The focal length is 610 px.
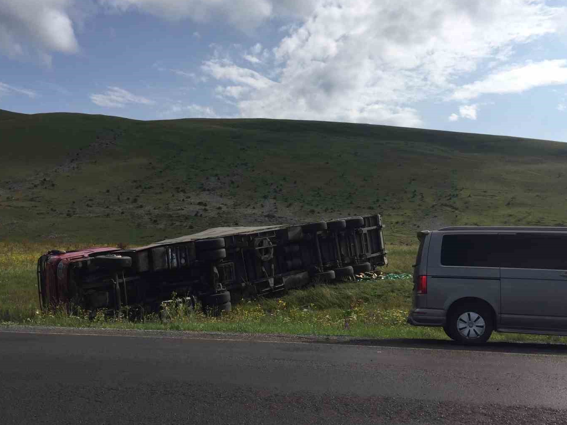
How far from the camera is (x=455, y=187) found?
2560 inches

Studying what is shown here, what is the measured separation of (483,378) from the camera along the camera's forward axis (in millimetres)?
6956

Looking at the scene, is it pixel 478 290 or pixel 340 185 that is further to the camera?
pixel 340 185

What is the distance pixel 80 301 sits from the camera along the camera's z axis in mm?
12305

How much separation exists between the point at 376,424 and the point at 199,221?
44524mm

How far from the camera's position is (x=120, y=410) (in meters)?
5.76

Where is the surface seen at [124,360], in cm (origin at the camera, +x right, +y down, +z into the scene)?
(-206, 192, 781)

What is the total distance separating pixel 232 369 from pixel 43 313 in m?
6.68

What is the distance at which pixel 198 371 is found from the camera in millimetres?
7233

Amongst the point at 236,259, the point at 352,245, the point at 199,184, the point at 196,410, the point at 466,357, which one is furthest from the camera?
the point at 199,184

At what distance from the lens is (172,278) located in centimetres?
1415

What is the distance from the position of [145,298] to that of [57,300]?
1.88m

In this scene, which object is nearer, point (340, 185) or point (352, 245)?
point (352, 245)

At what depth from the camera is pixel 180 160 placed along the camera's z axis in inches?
3063

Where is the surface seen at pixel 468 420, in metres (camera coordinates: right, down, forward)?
(1.67, 1.88, 5.44)

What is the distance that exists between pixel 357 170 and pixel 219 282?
60.6m

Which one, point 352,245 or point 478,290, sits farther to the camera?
point 352,245

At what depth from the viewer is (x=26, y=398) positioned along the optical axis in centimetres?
613

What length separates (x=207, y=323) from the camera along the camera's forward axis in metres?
11.7

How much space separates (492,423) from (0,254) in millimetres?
28390

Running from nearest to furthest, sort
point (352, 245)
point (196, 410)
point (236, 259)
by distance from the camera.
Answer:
1. point (196, 410)
2. point (236, 259)
3. point (352, 245)

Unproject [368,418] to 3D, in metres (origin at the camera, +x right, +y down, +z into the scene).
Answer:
(0.77, 1.87, 5.50)

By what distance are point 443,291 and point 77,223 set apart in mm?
41526
